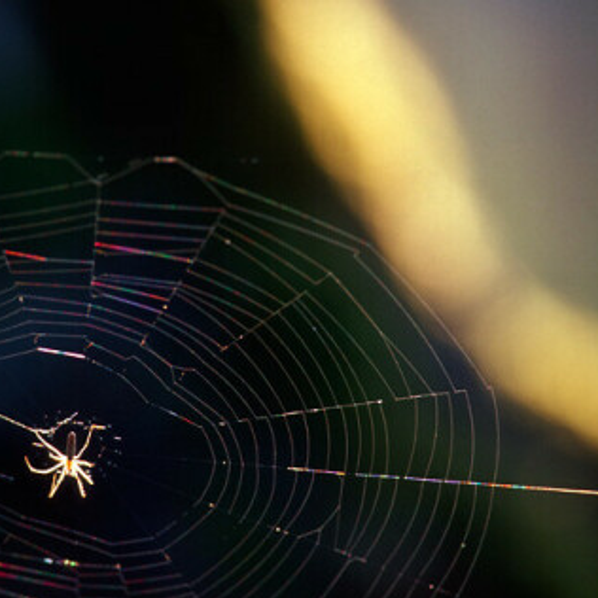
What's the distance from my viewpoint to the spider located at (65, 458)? 280 millimeters
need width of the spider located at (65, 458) 15 millimeters
